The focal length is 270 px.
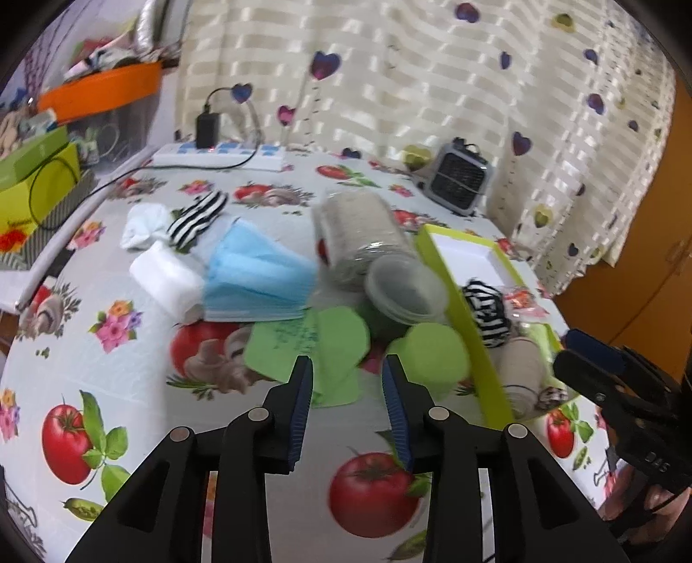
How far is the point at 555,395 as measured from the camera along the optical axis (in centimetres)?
19.3

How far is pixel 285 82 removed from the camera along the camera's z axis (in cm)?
39.7

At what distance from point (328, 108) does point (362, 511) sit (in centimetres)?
61.4

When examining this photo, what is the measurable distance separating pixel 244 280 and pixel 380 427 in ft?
0.494

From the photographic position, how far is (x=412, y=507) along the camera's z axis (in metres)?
0.142

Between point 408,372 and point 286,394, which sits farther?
point 408,372

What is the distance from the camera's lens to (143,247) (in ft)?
0.703

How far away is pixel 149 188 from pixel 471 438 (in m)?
0.469

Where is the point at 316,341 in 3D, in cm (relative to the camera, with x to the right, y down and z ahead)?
(-2.3, 3.8, 21.3)

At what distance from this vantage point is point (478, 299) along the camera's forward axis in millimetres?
267

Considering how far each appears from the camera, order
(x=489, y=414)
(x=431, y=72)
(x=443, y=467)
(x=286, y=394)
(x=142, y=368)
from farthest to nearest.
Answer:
(x=431, y=72)
(x=489, y=414)
(x=142, y=368)
(x=286, y=394)
(x=443, y=467)

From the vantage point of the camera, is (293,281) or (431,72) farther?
(431,72)

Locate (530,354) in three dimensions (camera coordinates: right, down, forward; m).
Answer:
(0.178, 0.058, 0.208)

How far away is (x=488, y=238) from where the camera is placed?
0.480 metres

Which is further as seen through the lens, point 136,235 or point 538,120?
point 538,120

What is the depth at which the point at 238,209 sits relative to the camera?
31.7 cm

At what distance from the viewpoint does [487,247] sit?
39.3 cm

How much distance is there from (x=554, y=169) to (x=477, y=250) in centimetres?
38.1

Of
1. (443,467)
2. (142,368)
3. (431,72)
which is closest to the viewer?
(443,467)

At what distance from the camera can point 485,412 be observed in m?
0.205

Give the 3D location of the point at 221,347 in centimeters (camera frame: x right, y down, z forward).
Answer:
(-9.8, 4.2, 19.2)

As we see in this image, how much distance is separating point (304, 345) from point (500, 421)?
18.3cm

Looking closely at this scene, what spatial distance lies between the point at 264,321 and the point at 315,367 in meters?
0.058
